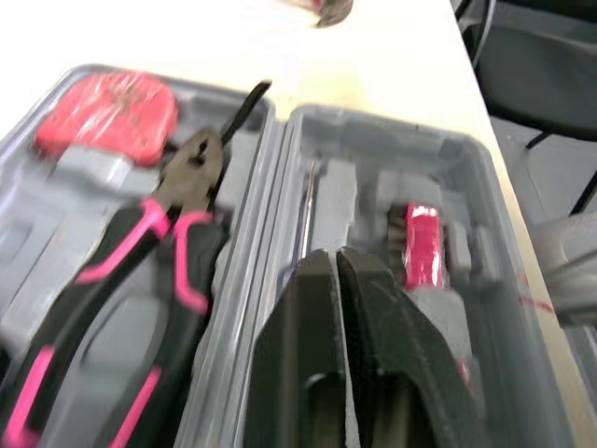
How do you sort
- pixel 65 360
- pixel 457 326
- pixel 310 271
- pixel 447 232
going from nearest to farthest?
pixel 310 271 < pixel 65 360 < pixel 457 326 < pixel 447 232

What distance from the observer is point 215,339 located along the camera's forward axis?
13.0 cm

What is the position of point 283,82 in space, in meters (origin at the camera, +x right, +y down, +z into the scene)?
(-0.014, -0.099, 0.251)

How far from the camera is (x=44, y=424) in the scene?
11.0cm

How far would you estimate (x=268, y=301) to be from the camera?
142 mm

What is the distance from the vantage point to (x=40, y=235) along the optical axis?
0.497 ft

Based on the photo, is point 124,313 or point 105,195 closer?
point 124,313

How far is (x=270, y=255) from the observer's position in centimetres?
15.4

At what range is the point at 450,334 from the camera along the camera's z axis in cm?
14.4

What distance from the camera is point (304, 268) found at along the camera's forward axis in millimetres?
80

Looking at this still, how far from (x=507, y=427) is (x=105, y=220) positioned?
17.9 centimetres

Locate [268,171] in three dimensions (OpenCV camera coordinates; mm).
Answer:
(-18, -27, 182)

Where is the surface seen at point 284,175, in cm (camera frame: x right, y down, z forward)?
(-1.0, -2.5, 18.4)

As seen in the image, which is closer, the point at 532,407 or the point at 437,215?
the point at 532,407

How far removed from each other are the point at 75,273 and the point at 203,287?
0.049 meters

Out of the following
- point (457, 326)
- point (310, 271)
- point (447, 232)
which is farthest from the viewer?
point (447, 232)

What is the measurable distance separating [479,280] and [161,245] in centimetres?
14.2

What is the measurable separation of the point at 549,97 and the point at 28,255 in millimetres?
1025

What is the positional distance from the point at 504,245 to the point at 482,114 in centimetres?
13.4

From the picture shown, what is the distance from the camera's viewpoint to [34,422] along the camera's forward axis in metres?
0.108

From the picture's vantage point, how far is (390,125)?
0.208m

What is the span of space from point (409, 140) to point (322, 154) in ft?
0.169
